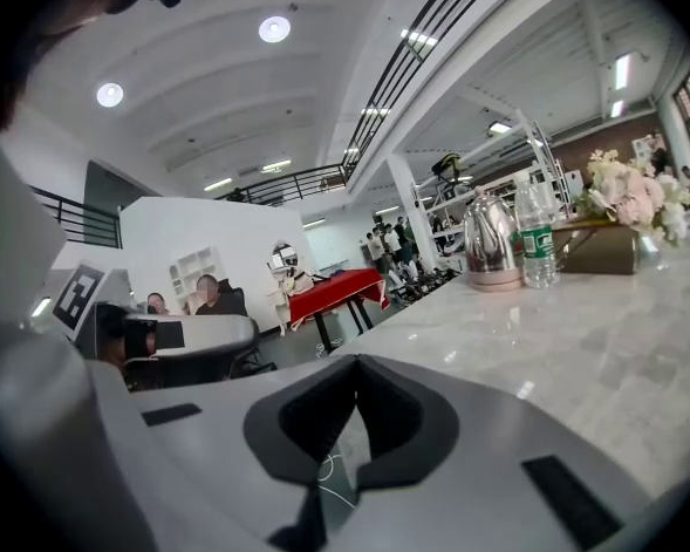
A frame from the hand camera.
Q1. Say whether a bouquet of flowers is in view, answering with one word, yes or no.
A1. Yes

Q2. How far from the camera would you say the kettle seen at [492, 240] is?
A2. 0.30 m

Q3. Give the 3D distance separating pixel [498, 335] and the kettle seen at [492, 240].
A3. 0.20 m

Q4. What's the camera depth reading for pixel [498, 335]?
A4. 0.21 m

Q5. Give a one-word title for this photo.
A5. Workspace

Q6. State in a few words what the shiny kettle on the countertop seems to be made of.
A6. Polished metal, likely stainless steel

